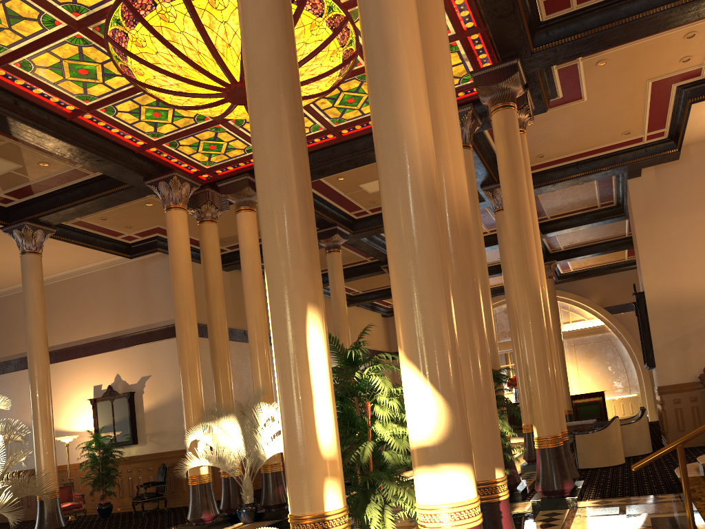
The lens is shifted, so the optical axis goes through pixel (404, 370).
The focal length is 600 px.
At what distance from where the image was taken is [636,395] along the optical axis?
23.2 metres

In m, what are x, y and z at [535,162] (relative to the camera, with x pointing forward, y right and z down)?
(12.25, 2.73, -4.26)

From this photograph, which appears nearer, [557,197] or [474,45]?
[474,45]

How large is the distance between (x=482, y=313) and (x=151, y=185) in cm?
798

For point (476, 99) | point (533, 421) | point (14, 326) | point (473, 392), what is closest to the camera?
point (473, 392)

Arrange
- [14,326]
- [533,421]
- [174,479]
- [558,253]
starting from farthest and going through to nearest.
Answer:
[558,253], [14,326], [174,479], [533,421]

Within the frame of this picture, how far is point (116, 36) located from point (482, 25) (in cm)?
430

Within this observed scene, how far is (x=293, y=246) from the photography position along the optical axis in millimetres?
3631

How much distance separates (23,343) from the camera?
16131mm

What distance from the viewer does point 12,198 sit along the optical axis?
10.7 meters

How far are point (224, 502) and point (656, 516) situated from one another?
7.02m

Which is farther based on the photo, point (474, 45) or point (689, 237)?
point (689, 237)

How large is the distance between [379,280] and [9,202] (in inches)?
464

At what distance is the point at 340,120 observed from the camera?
945cm

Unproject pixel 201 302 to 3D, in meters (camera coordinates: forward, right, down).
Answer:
(14.92, -4.97, -1.71)

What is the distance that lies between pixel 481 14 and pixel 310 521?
258 inches

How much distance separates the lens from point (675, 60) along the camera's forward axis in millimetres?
9052

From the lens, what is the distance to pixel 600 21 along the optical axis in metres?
7.55

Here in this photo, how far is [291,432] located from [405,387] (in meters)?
0.75

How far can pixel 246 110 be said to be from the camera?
308 inches

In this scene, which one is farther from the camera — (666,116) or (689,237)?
(689,237)

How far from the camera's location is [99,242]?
13110 mm

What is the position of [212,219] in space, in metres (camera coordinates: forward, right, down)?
(10.79, -3.41, -2.73)
